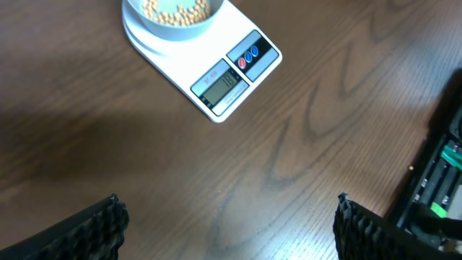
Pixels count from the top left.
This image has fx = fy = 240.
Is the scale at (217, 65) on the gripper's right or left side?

left

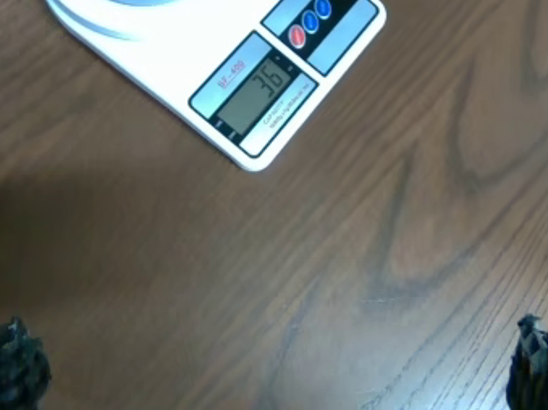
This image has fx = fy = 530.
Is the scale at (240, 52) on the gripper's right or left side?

left

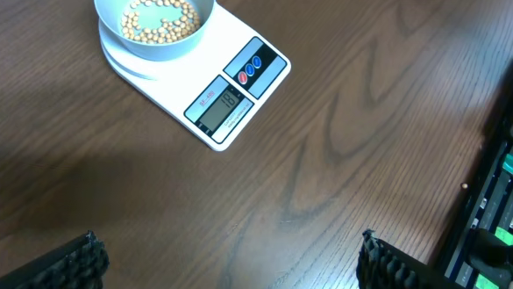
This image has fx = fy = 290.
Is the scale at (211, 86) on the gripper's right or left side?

left

